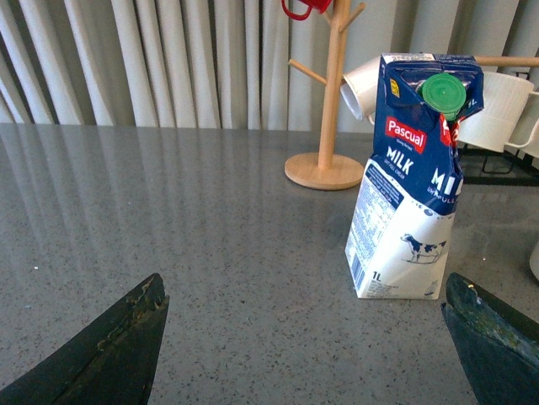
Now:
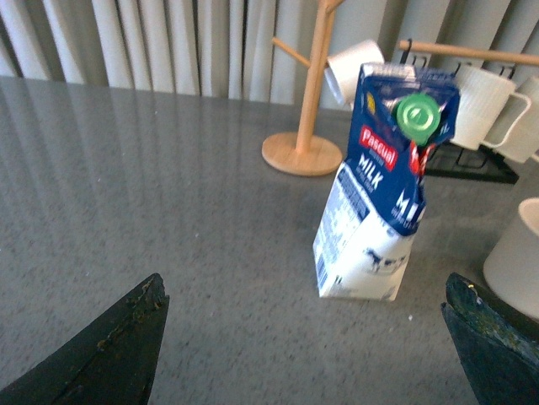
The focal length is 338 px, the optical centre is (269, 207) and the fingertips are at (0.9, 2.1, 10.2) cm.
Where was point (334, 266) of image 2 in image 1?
[371, 261]
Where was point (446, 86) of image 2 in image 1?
[468, 67]
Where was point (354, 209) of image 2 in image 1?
[387, 199]
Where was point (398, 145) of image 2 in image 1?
[427, 124]
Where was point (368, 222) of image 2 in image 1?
[403, 207]
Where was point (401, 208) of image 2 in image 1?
[437, 185]
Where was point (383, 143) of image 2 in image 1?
[409, 130]
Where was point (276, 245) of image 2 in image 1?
[307, 252]
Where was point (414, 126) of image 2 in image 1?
[441, 101]
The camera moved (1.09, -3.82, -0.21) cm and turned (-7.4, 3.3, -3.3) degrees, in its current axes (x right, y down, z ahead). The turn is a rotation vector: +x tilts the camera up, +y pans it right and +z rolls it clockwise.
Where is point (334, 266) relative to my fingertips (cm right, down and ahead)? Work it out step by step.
In image 1: (371, 261)
Lens distortion: small
Without the rotation = (371, 261) rotated by (7.4, -3.3, 3.3) degrees = (347, 221)
Disparity in y = 221 - 266 = -45 px
Pixels from centre = 221 - 207 = 14 px
Depth = (focal length × move down - pixels from centre × move ahead) / disparity = (338 × (-3.82) - 14 × (-0.21)) / (-45) = (-1291.16 - (-2.94)) / (-45) = -1288.22 / (-45) = 28.6 cm
Right of the camera = (x - centre x) × depth / focal length = (334 - 269) × 28.6 / 338 = 5.5 cm
Down from the camera = (y - centre y) × depth / focal length = (266 - 207) × 28.6 / 338 = 5.0 cm
Offset = (right, down, depth) - fingertips = (5.5, 5.0, 28.6) - (0.9, 2.1, 10.2) = (4.6, 2.9, 18.4) cm
Between the fingers? no
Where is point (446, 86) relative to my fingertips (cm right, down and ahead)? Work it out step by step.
In image 1: (468, 67)
Lens distortion: small
Without the rotation = (468, 67) rotated by (7.4, -3.3, 3.3) degrees = (463, 30)
Disparity in y = 30 - 86 = -56 px
Pixels from centre = 30 - 207 = -177 px
Depth = (focal length × move down - pixels from centre × move ahead) / disparity = (338 × (-3.82) - (-177) × (-0.21)) / (-56) = (-1291.16 - 37.17) / (-56) = -1328.33 / (-56) = 23.7 cm
Right of the camera ≈ 12.5 cm
Down from the camera ≈ -8.6 cm
Offset = (right, down, depth) - fingertips = (12.5, -8.6, 23.7) - (0.9, 2.1, 10.2) = (11.6, -10.7, 13.5) cm
Between the fingers? no
